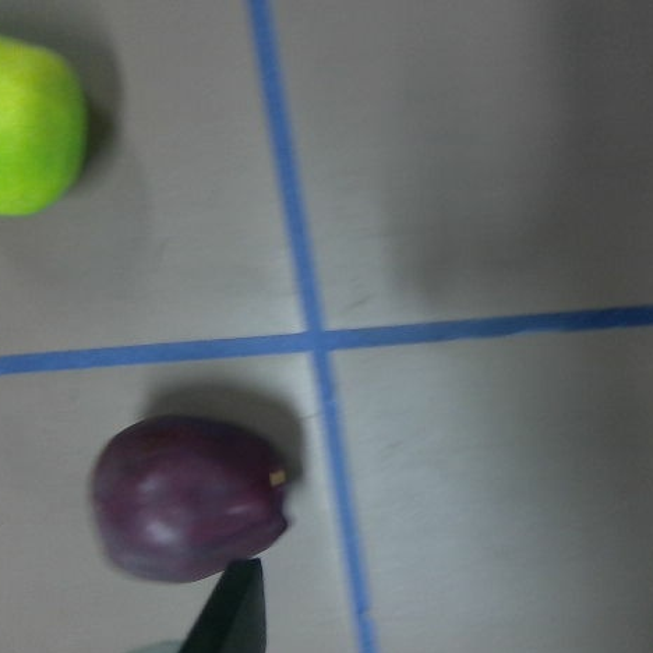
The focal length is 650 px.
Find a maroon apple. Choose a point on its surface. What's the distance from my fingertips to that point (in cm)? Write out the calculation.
Where the fingertips would meet: pixel (457, 569), depth ≈ 16.0 cm
Maroon apple: pixel (187, 487), depth ≈ 27.8 cm
Ahead = object depth - fingertip depth = 27.8 - 16.0 = 11.8 cm
Right of the fingertips ≈ -10.7 cm
Down from the fingertips ≈ 0.7 cm
Distance = sqrt(ahead^2 + right^2 + down^2) = sqrt(11.8^2 + (-10.7)^2 + 0.7^2) = 15.9 cm
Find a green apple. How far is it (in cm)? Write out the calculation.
Position in the image: (20, 96)
Edges: (21, 42), (21, 214)
Size in the image = 214 - 42 = 172 px
Actual size ≈ 6.7 cm
Depth = focal length * actual size / size in the image = 650 * 6.7 / 172 = 25.3 cm
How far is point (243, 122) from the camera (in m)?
0.298
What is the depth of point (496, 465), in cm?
33.2
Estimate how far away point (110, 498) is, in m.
0.278
